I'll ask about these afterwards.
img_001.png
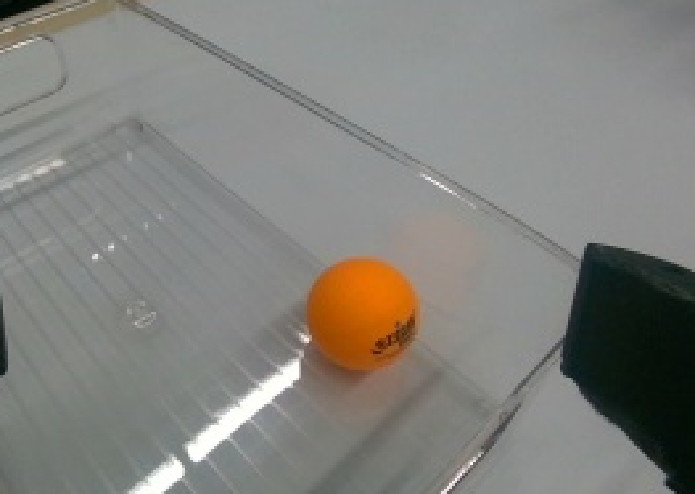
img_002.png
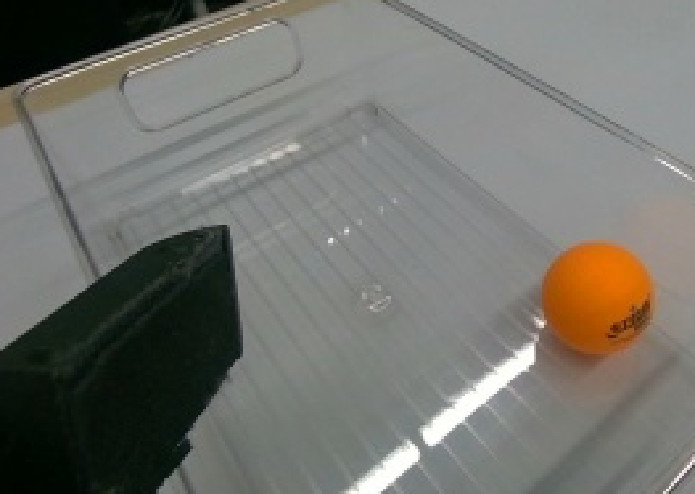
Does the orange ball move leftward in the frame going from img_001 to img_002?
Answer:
no
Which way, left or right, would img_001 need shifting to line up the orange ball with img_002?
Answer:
right
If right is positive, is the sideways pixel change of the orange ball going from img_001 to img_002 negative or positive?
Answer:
positive
